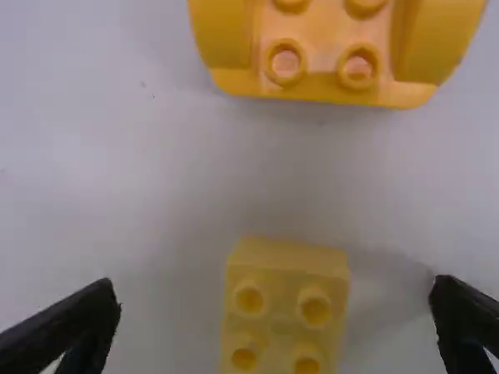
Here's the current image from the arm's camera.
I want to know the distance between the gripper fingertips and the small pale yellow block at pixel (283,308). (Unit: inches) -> approximately 0.5 in
